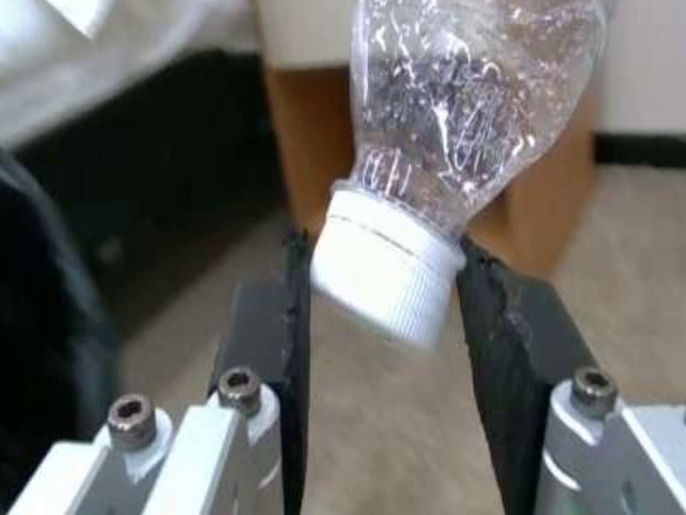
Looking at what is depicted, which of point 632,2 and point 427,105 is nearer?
point 427,105

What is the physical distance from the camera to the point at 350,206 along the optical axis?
0.117m

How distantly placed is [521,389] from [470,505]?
0.500 meters

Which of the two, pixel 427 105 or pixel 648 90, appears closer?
pixel 427 105

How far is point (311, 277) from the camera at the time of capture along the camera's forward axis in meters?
0.119

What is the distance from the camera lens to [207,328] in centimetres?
90.0

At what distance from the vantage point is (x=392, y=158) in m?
0.119

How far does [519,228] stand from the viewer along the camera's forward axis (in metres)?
0.671

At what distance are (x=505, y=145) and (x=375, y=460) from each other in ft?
1.768

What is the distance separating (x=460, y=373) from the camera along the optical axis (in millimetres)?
687

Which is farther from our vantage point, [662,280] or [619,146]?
[619,146]

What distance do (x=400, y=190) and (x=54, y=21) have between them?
1.971ft

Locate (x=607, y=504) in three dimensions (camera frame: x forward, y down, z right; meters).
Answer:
(0.075, 0.026, 0.038)

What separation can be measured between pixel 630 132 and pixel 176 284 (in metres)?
0.850

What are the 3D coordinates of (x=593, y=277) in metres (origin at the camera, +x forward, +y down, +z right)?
(0.764, 0.022, 0.359)

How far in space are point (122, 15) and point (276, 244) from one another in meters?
0.496

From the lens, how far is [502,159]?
0.392ft

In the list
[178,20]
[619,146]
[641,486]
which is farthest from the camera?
[619,146]

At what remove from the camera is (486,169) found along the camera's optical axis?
11.9 centimetres

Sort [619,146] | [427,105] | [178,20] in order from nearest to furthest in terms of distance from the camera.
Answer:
[427,105]
[178,20]
[619,146]

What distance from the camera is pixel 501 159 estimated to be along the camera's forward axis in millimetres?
120

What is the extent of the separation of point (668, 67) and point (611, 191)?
16.4 cm

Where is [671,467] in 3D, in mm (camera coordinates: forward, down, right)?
(63, 19, 39)
